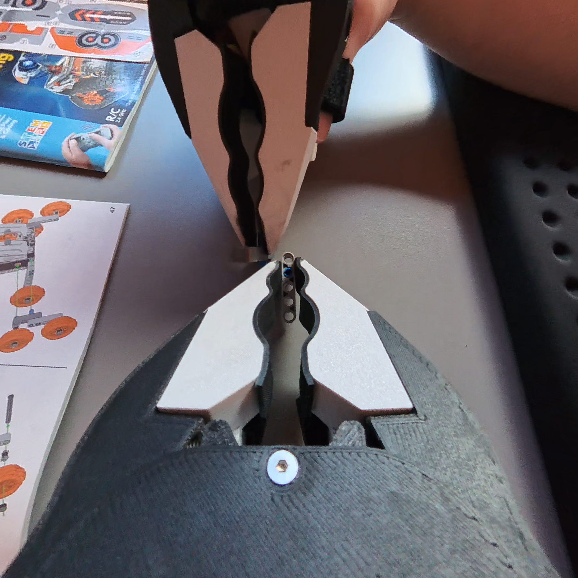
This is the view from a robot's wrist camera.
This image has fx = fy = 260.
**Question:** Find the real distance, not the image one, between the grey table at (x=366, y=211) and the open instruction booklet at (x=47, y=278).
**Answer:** approx. 7.8 in

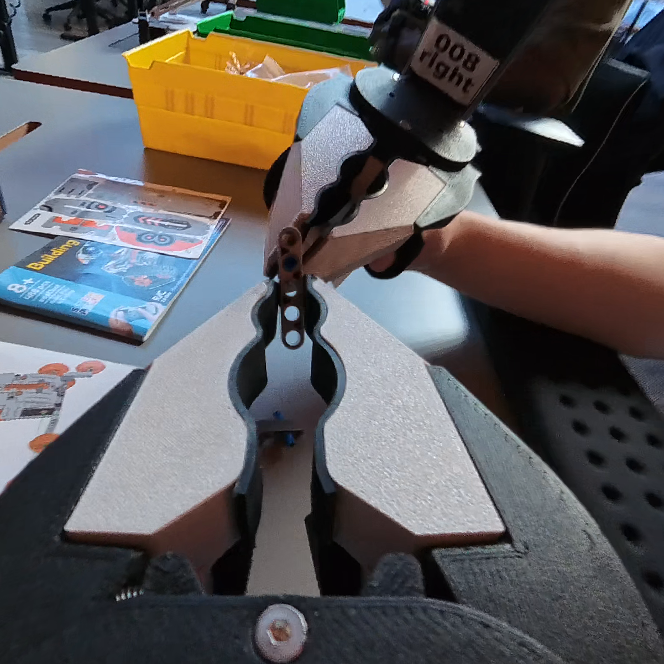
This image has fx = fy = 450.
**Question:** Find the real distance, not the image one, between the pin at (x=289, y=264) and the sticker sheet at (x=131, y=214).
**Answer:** approx. 13.1 in

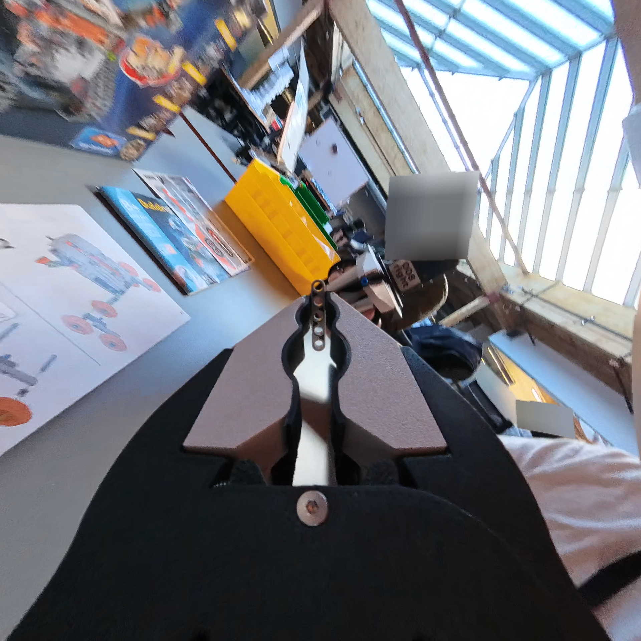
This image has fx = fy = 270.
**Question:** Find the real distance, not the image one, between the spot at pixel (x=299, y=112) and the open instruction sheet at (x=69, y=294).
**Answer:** approx. 55.5 in

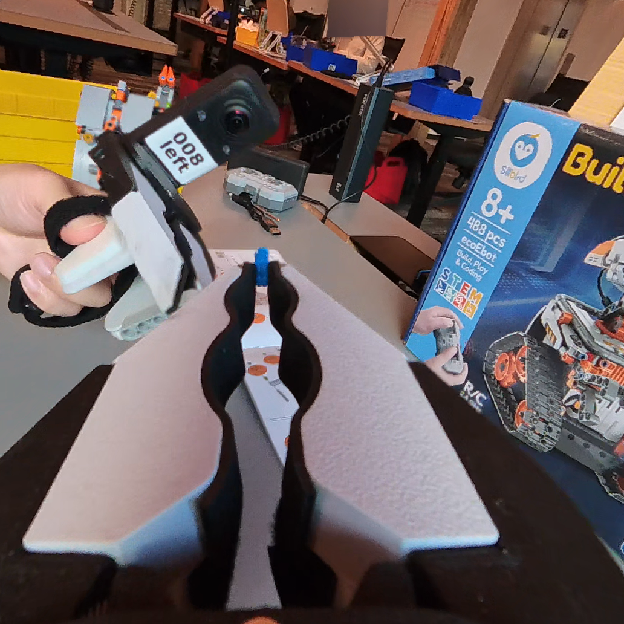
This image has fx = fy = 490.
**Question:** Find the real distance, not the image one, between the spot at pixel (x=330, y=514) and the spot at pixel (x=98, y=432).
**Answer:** approx. 1.6 in

